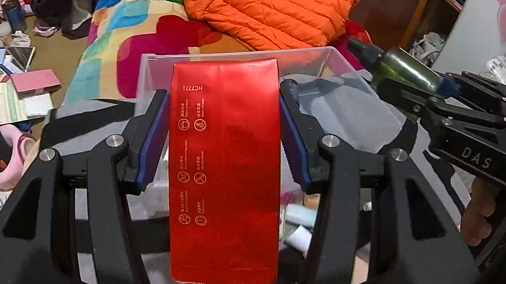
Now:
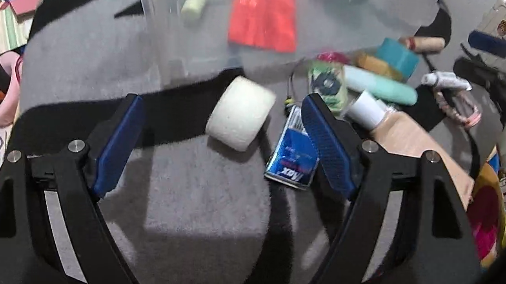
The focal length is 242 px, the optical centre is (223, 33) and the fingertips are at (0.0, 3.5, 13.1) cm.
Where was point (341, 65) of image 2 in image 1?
[285, 205]
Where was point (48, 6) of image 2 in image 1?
[54, 126]
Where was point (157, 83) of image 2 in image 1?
[145, 213]
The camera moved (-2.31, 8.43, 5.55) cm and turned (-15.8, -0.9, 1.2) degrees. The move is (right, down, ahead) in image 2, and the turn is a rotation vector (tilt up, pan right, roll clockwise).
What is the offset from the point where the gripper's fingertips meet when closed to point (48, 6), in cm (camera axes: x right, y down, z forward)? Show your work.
In image 1: (54, 126)
Lens distortion: too large to triangulate
Depth: about 20.6 cm
Right of the camera: about -18.7 cm
Down from the camera: about -2.9 cm
Offset = (right, down, depth) - fingertips = (-18.7, -2.9, 20.6) - (0.0, 3.5, 13.1) = (-18.7, -6.4, 7.5) cm
If I closed now, would that point be between the fingertips? no
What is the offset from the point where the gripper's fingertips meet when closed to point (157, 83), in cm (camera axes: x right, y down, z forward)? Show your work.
In image 1: (145, 213)
Lens distortion: too large to triangulate
Depth: about 16.0 cm
Right of the camera: about -4.6 cm
Down from the camera: about 3.5 cm
Offset = (right, down, depth) - fingertips = (-4.6, 3.5, 16.0) - (0.0, 3.5, 13.1) = (-4.6, 0.0, 2.9) cm
If I closed now, would that point be between the fingertips? no
